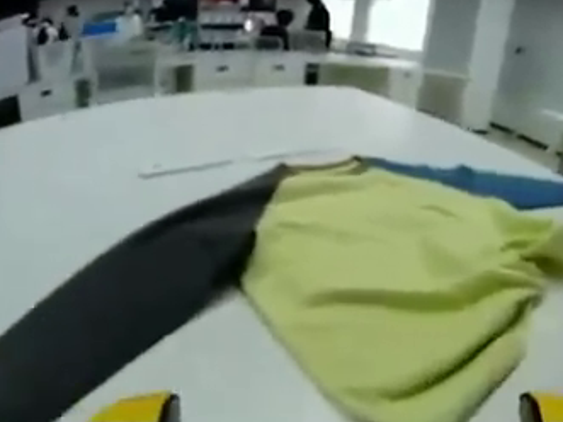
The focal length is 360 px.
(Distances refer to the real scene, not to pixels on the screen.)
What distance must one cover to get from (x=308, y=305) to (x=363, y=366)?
0.213 ft

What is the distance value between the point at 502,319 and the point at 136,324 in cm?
26.5

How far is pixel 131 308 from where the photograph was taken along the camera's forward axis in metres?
0.243

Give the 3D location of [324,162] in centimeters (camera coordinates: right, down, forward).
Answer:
(6.0, -7.0, 51.5)

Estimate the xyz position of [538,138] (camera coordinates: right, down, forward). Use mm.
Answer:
(3163, -1014, 3658)

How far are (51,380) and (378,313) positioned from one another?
23.3 cm

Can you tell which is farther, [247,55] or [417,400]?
[247,55]

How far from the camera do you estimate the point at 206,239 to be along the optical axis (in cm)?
30.8

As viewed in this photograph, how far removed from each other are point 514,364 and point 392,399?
96 mm

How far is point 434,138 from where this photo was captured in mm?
677

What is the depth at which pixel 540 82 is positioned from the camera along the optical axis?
3.466 metres

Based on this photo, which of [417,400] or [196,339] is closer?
[417,400]

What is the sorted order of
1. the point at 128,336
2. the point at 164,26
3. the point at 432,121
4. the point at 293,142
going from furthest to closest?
the point at 164,26 > the point at 432,121 > the point at 293,142 > the point at 128,336

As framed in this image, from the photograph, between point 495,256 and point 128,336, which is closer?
point 128,336

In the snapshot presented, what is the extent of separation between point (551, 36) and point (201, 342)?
16.266 feet

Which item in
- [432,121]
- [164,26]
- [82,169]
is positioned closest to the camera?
[82,169]

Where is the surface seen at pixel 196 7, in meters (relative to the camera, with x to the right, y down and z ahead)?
(-1.512, -3.297, 5.125)

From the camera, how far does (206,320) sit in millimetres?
241

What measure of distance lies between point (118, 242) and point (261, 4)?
5708 mm

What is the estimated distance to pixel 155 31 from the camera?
494.3cm

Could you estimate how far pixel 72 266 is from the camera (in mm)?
288

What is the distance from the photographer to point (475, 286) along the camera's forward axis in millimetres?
250

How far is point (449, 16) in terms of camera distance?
3.564 m
